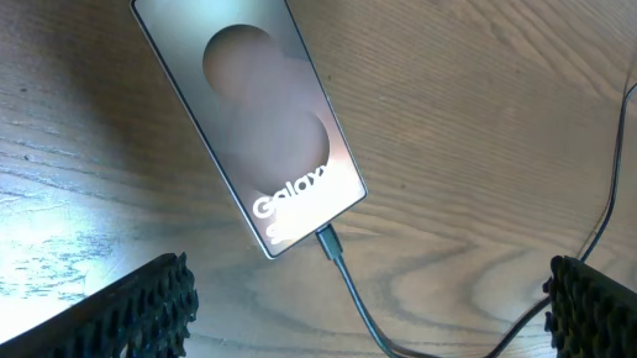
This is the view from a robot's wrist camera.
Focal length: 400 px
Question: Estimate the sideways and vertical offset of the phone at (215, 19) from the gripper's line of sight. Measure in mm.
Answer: left: 88 millimetres / up: 34 millimetres

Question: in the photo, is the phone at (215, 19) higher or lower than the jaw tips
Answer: higher

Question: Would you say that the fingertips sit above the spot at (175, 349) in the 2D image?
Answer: yes

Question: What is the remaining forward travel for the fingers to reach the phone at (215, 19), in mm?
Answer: ~151 millimetres

